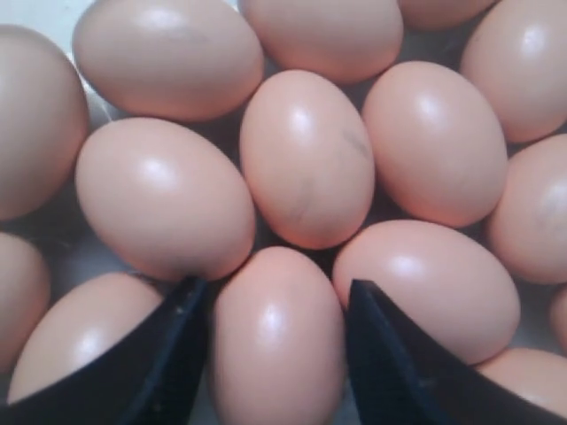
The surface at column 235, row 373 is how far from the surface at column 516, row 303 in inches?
4 inches
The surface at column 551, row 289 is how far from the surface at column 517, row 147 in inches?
2 inches
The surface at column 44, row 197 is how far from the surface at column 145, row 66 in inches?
2 inches
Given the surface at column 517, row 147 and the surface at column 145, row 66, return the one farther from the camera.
the surface at column 517, row 147
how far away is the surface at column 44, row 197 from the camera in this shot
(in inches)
5 inches
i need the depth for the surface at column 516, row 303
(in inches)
5 inches
